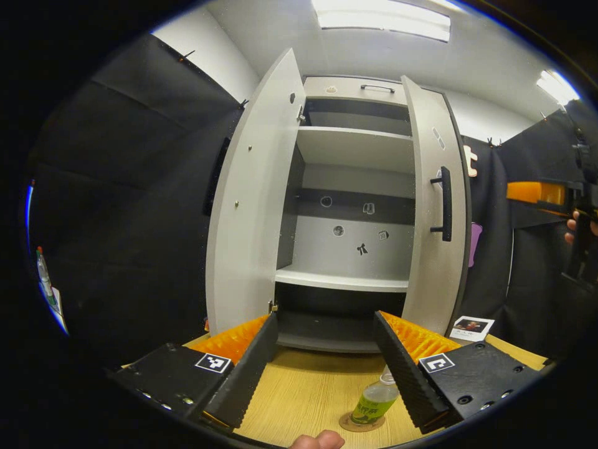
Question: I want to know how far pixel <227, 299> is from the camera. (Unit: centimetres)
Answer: 22.6 cm

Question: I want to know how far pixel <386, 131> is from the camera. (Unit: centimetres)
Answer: 61.5 cm

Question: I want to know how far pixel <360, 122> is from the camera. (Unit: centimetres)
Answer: 59.9 cm

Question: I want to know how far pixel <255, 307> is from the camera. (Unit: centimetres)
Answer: 32.3 cm

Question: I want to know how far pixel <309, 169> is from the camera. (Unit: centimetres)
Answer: 71.9 cm

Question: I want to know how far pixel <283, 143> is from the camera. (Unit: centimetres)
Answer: 39.3 cm

